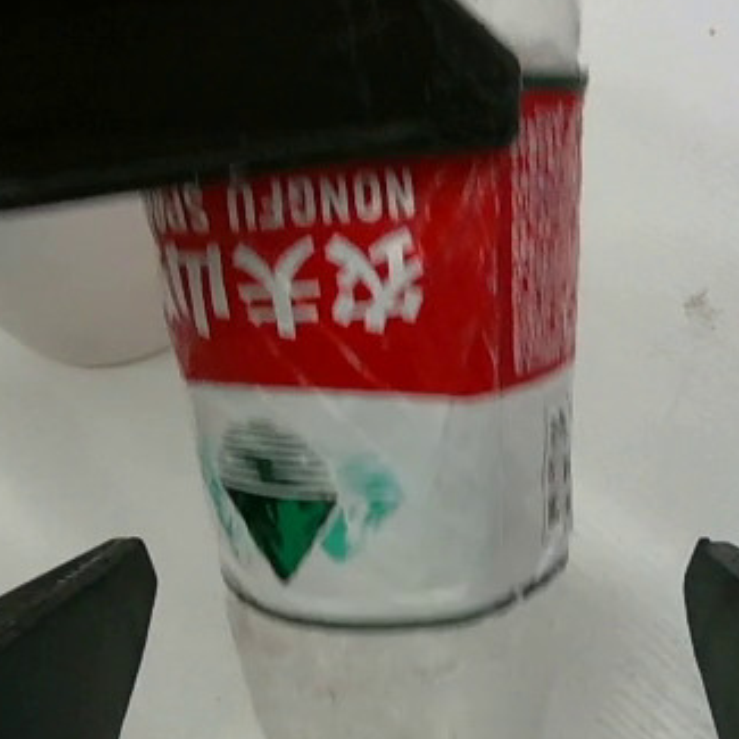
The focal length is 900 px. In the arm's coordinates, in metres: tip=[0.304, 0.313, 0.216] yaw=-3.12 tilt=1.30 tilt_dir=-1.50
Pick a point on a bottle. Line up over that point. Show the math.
Bottle: pixel (376, 460)
Going straight down, the gripper lands at: (538, 723)
Offset right in the picture ~ -0.002 m
Offset up in the picture ~ 0.010 m
Picture right, in the arm's axes = (cos(yaw), sin(yaw)) = (cos(-3.12), sin(-3.12)) = (-1.000, -0.022)
Picture up, in the arm's axes = (-sin(yaw), cos(yaw)) = (0.022, -1.000)
Move = offset right * picture right + offset up * picture up = -0.002 * (-1.000, -0.022) + 0.010 * (0.022, -1.000) = (0.002, -0.010) m
Target = tip + move = (0.304, 0.313) + (0.002, -0.010) = (0.306, 0.303) m
Distance to move = sqrt(0.002**2 + (-0.010)**2) = 0.010 m
Lined up before the move (within 0.02 m)? 0.010 < 0.02, so yes
